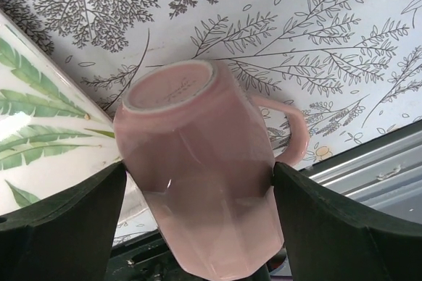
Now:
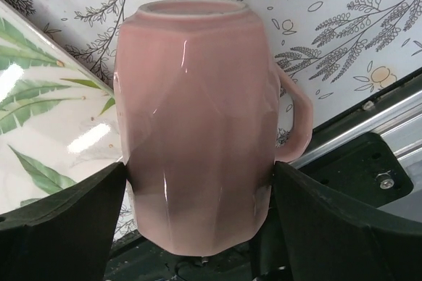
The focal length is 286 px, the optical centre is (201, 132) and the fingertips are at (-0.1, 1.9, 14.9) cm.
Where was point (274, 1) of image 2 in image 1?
[258, 95]
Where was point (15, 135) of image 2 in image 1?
[17, 172]
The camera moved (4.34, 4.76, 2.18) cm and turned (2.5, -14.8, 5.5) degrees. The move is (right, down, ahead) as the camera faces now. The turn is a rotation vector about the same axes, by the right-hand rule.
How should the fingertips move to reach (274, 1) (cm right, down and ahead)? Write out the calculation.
Match in image 1: (258, 95)
Lens distortion: small
Without the rotation = (258, 95) rotated by (-2.5, 14.8, -5.5) degrees = (337, 95)
Disparity in y = 95 - 1 = 94 px
Pixels from centre = 95 - 132 = -37 px
Depth = (focal length * move down - pixels from centre * move ahead) / disparity = (286 * 4.76 - (-37) * 2.18) / 94 = (1361.36 - (-80.66)) / 94 = 1442.02 / 94 = 15.3 cm
Right of the camera = (x - centre x) * depth / focal length = (274 - 201) * 15.3 / 286 = 3.9 cm
Down from the camera = (y - centre y) * depth / focal length = (1 - 132) * 15.3 / 286 = -7.0 cm
From the fingertips = (right, down, depth) - fingertips = (3.9, -7.0, 15.3) - (-0.1, 1.9, 14.9) = (4.0, -8.9, 0.4) cm
If I closed now, would that point be between the fingertips? no
